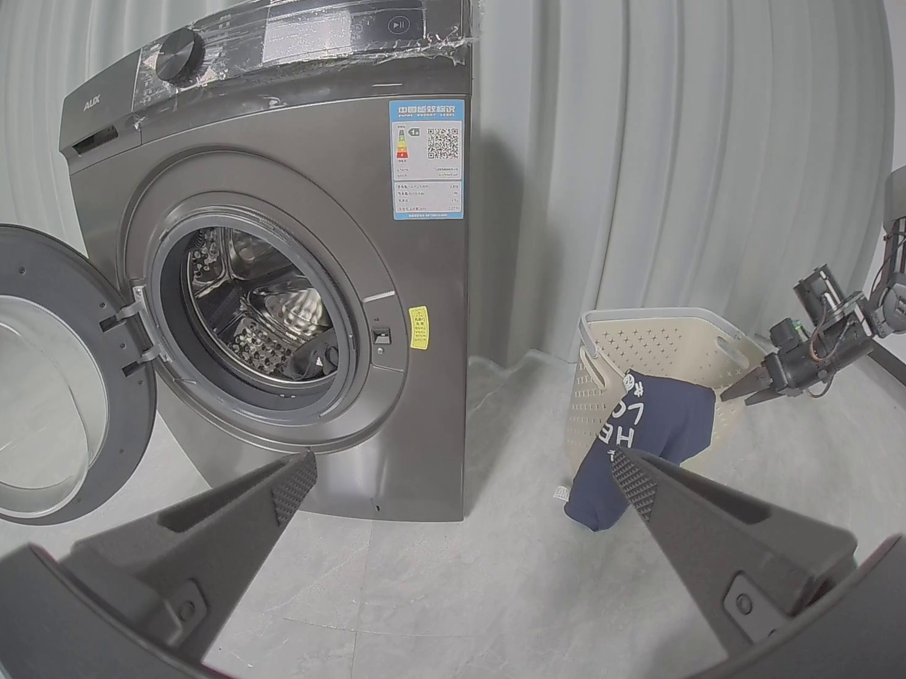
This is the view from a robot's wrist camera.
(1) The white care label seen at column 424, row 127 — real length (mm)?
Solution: Roughly 109 mm.
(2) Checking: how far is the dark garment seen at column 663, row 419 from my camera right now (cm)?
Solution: About 41.5 cm from the camera.
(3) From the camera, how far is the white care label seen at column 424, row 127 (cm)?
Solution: The camera is 25.8 cm from the white care label seen at column 424, row 127.
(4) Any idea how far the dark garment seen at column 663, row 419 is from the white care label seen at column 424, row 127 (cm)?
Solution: That's roughly 51.0 cm.
